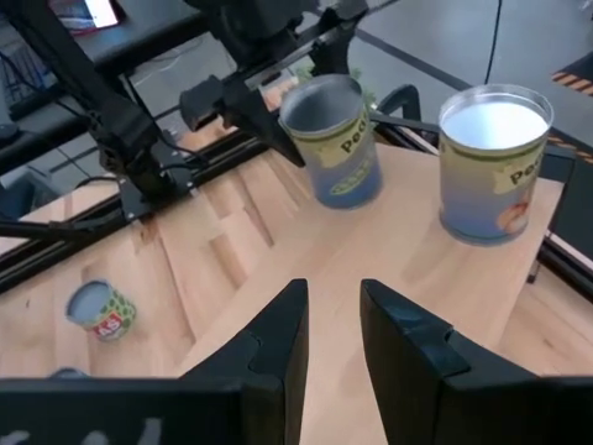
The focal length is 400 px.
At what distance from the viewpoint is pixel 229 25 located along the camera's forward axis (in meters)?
0.312

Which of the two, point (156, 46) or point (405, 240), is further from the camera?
point (156, 46)

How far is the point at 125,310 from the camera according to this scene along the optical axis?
0.531 metres

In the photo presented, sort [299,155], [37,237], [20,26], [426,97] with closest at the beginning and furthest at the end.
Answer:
[299,155] < [20,26] < [37,237] < [426,97]

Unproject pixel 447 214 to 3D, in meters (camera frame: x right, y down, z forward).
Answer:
(0.119, -0.006, 0.313)

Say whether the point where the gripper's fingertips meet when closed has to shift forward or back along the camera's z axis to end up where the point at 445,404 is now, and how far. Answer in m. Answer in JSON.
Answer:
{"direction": "back", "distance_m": 0.049}

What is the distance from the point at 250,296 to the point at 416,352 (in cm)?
27.8

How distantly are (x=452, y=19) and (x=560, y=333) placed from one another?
2.644 metres

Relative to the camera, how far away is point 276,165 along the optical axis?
2.237ft

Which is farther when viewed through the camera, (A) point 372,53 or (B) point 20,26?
(A) point 372,53

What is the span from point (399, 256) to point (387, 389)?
0.247 metres

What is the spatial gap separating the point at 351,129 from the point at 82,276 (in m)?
0.519

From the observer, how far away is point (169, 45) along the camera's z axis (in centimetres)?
89.8

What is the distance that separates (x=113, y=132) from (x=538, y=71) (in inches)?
83.33

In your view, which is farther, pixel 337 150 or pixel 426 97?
pixel 426 97

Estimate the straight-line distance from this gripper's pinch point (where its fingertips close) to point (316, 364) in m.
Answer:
0.194

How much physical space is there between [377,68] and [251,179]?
6.506 feet

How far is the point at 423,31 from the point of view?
2.512 meters

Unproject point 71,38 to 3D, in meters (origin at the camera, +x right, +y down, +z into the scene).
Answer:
(-0.283, -0.230, 0.502)

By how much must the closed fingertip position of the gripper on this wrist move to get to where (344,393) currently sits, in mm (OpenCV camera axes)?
(20, 95, 157)

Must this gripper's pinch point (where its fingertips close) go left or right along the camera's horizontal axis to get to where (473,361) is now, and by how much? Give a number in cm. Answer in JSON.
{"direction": "right", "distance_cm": 1.6}

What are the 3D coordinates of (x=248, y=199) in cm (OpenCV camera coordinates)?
(-7.6, -3.6, 64.1)

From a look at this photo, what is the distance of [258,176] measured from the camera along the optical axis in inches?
26.53

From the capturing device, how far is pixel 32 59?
1.078 metres

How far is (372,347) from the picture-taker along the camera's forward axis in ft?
0.323

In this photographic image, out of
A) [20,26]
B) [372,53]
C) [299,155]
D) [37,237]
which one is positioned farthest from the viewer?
[372,53]

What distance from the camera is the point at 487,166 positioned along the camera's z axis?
0.250 m
